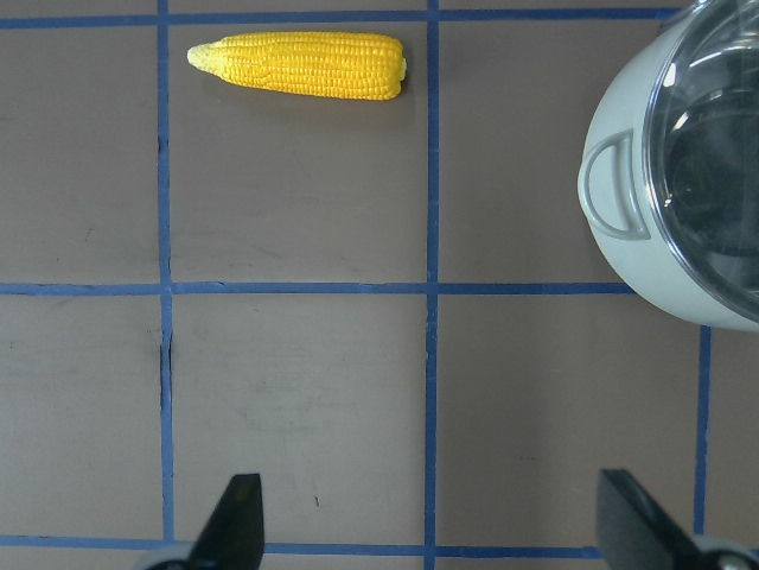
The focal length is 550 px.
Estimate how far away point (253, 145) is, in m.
0.49
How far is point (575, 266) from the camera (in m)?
0.48
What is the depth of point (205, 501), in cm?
50.1
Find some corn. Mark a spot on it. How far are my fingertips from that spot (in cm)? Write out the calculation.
Where the fingertips would meet: pixel (425, 484), depth: about 16.0 cm
Corn: pixel (323, 64), depth: about 43.9 cm
Forward = object depth - fingertip depth = 43.9 - 16.0 = 27.9 cm
Right of the fingertips: about -6.1 cm
Down from the fingertips: about -23.4 cm
Distance = sqrt(forward^2 + right^2 + down^2) = sqrt(27.9^2 + (-6.1)^2 + (-23.4)^2) = 36.9 cm
